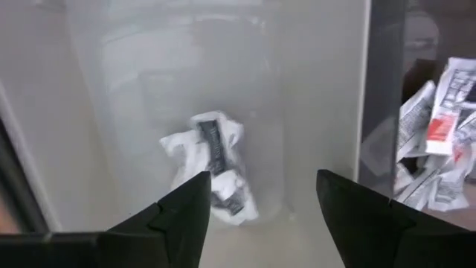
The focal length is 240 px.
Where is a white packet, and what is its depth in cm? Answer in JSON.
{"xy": [458, 77], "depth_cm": 14.9}
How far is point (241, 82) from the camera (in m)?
0.15
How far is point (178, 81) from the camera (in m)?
0.15
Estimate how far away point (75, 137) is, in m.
0.14
